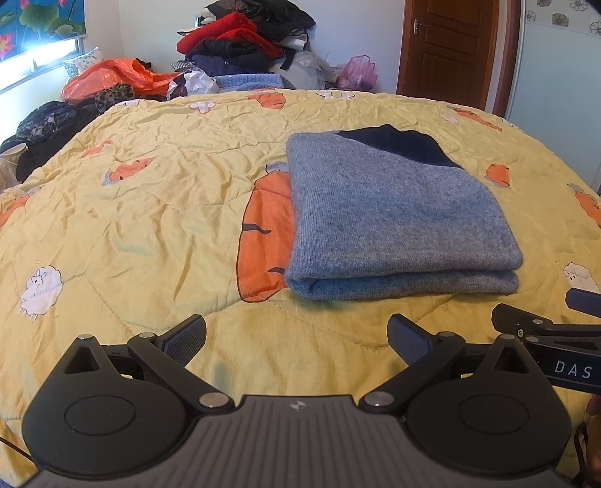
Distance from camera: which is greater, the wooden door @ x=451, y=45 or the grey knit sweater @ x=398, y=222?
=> The wooden door
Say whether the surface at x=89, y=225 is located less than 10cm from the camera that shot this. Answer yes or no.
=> No
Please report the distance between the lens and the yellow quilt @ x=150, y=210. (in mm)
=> 272mm
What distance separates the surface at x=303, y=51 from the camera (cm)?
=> 164.2cm
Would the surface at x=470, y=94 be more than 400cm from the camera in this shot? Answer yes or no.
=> No
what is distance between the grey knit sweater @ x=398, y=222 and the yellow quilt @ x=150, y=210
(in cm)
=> 24.8cm
